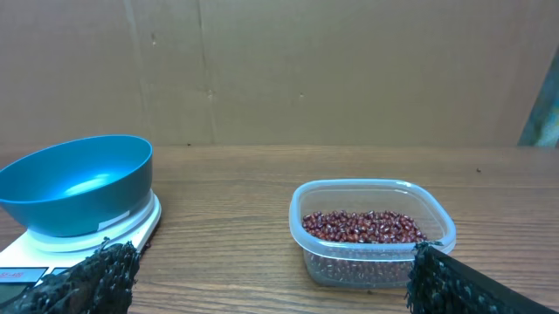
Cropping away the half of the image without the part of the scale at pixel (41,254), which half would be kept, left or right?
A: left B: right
A
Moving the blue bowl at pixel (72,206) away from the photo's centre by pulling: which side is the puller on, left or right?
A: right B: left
B
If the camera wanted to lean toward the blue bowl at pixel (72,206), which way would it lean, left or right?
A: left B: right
A
